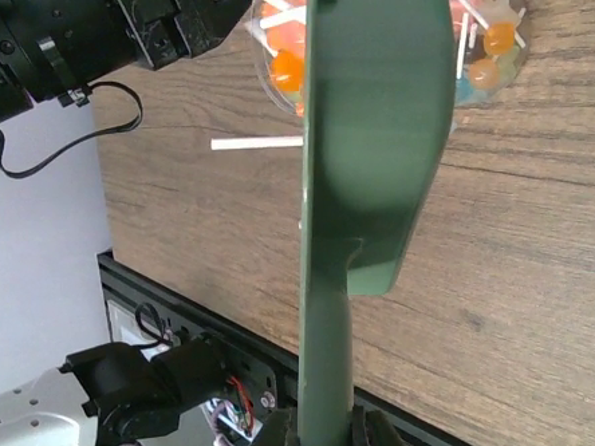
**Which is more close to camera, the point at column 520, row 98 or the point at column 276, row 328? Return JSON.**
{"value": "point at column 520, row 98"}

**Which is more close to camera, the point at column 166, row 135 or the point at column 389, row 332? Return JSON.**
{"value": "point at column 389, row 332"}

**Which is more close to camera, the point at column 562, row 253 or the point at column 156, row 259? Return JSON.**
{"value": "point at column 562, row 253"}

